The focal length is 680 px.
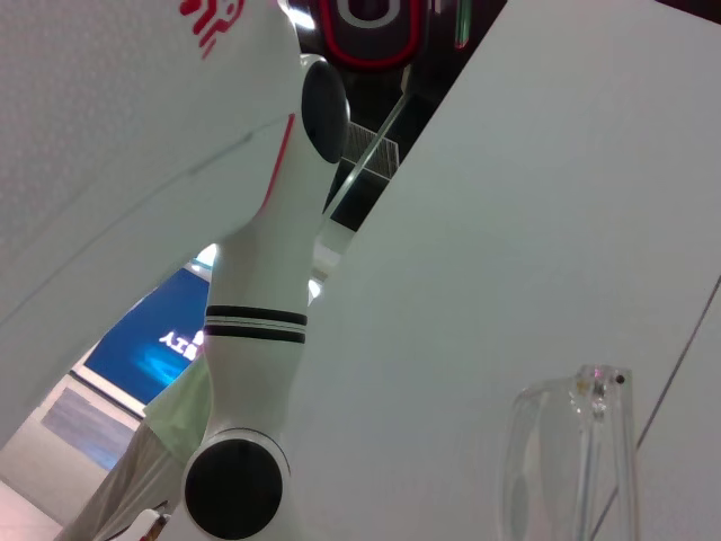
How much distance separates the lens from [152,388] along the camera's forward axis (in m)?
3.502

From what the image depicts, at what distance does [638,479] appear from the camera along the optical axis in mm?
594

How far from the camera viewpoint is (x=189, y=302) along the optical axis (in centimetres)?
362.8

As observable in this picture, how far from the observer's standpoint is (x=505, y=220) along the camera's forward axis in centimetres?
67.5

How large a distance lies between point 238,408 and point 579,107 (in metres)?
0.497

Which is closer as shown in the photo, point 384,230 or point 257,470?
point 257,470

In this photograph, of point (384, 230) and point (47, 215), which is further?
point (384, 230)

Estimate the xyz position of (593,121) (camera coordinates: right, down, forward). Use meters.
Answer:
(0.231, -0.156, 0.706)

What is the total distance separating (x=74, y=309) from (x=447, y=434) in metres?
0.422

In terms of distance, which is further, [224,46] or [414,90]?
[414,90]

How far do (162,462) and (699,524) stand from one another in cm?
153.0

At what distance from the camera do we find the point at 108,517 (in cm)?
181.1

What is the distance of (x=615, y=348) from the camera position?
63.2 cm

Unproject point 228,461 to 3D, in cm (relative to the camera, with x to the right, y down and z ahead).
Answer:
(-7.8, 10.5, 38.2)

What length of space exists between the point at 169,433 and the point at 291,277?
1581 millimetres

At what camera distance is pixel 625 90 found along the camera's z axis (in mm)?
715

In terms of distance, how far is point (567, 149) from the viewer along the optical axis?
69.7 cm

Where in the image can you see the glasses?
(563, 462)
